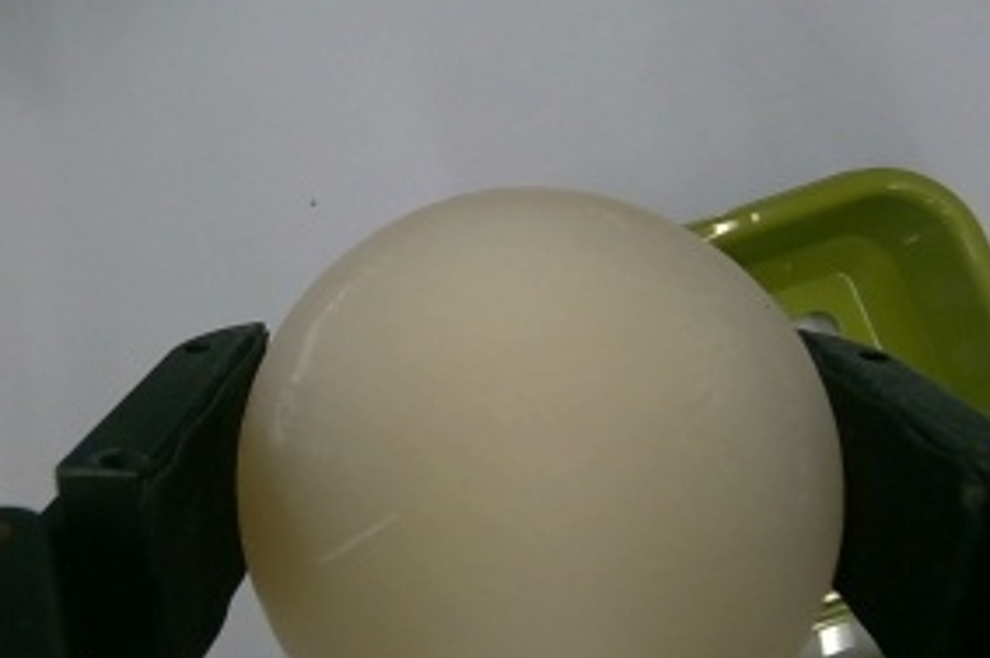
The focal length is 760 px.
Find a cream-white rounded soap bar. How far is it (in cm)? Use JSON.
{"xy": [543, 495], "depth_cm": 7.2}
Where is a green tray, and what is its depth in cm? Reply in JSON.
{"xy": [862, 246], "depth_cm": 17.8}
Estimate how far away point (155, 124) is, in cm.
21.3
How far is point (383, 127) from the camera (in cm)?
20.8
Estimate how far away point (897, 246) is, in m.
0.17
